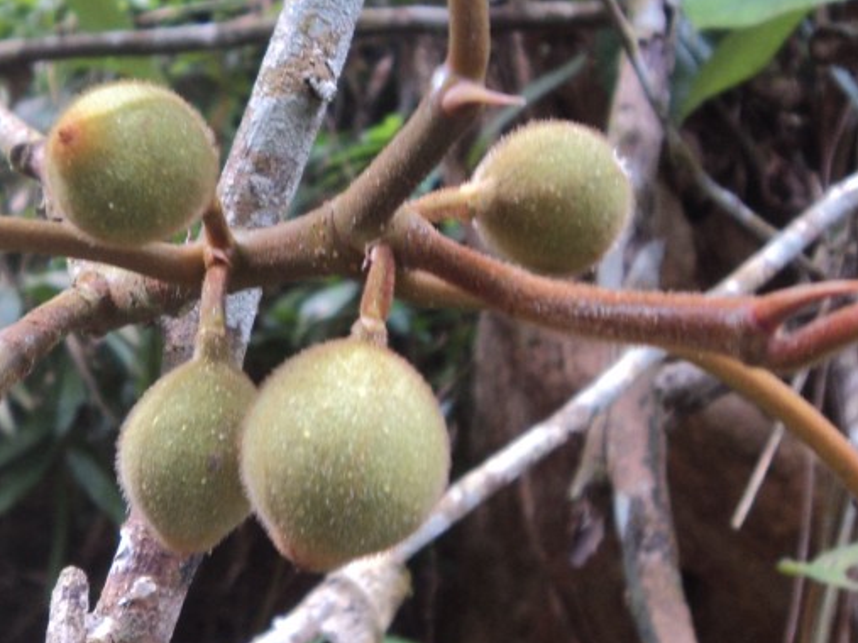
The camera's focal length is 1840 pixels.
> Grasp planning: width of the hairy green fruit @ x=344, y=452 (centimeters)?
1.8 centimeters.
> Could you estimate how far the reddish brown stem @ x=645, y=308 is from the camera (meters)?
0.149 meters.
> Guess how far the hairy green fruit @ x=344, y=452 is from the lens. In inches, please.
6.2 inches.
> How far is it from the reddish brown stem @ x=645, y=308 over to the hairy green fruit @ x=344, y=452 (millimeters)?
29 millimeters.
